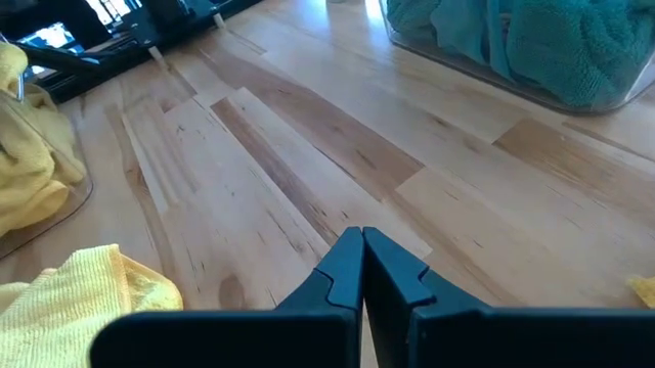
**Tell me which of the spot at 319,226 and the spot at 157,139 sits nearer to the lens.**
the spot at 319,226

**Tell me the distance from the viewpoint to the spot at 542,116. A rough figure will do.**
24 centimeters

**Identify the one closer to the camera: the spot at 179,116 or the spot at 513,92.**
the spot at 513,92

